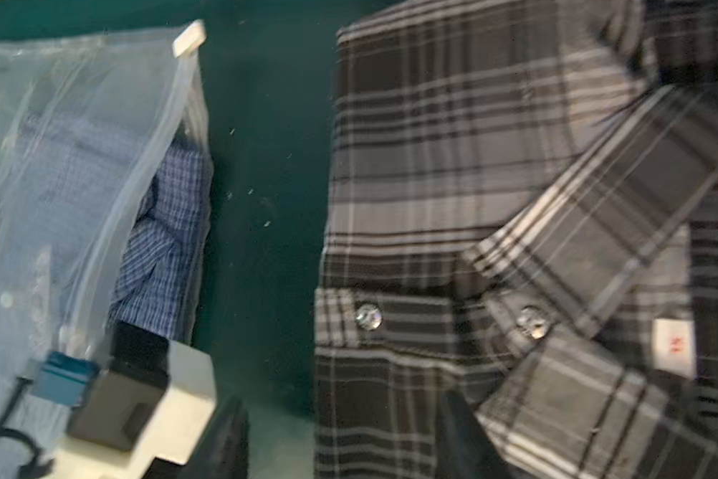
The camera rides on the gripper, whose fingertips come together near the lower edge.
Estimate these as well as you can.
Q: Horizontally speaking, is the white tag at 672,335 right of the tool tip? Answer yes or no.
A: yes
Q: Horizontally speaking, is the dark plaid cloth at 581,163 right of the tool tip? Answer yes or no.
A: yes
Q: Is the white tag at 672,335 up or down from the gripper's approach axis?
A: down
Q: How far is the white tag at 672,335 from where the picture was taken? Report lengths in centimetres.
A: 20.9
